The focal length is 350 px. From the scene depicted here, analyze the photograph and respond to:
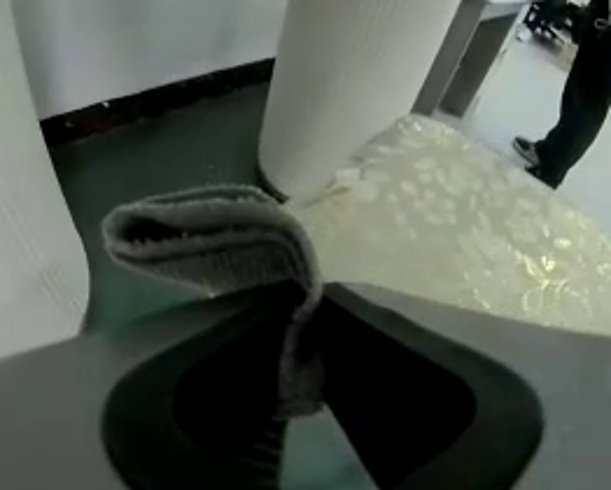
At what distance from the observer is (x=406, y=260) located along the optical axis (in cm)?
21.2

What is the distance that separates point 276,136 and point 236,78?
380mm

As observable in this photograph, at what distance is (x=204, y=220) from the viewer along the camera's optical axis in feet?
0.350

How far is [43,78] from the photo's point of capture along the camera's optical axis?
20.66 inches

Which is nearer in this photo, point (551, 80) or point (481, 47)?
point (481, 47)

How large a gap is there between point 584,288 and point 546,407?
22.6 cm

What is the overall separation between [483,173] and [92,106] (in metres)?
0.757

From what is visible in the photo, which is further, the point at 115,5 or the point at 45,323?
the point at 115,5

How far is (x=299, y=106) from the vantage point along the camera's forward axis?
55.7cm

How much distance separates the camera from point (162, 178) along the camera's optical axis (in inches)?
27.92

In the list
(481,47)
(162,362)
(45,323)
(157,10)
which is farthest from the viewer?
(481,47)

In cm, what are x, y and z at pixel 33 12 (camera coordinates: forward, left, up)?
(41.8, 47.5, 35.1)

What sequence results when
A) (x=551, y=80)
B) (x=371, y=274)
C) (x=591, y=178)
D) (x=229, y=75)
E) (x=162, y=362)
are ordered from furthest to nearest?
(x=551, y=80) → (x=591, y=178) → (x=229, y=75) → (x=371, y=274) → (x=162, y=362)

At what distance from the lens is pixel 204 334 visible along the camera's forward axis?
8.7 centimetres

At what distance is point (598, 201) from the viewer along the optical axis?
61.12 inches

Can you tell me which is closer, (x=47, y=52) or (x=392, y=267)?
(x=392, y=267)

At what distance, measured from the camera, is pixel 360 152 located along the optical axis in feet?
0.871

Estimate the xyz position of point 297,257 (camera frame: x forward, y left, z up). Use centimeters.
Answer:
(10.7, 0.2, -0.4)

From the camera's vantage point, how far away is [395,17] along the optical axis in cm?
41.0

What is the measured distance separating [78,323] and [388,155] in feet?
1.631

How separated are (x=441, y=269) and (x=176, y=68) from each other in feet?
2.542

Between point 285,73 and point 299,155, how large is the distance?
0.156m

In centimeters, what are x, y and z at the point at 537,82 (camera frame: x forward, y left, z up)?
(222.0, -182.8, 112.8)
